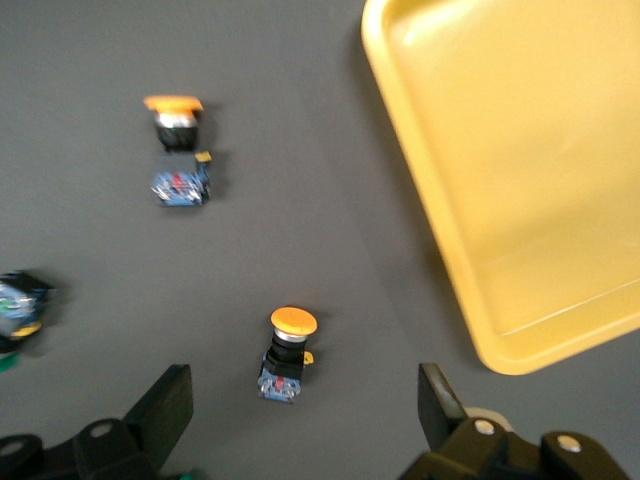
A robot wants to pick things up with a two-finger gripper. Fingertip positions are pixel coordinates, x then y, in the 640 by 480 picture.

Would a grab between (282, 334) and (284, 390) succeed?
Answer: No

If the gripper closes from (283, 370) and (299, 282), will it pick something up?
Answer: No

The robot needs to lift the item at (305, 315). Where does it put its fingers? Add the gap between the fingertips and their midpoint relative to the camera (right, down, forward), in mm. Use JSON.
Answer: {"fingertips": [[241, 337], [330, 351]], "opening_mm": 79, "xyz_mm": [-32, 91, 341]}

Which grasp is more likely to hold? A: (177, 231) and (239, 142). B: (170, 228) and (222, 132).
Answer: B

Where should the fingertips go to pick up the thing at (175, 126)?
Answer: [[147, 154], [224, 150]]

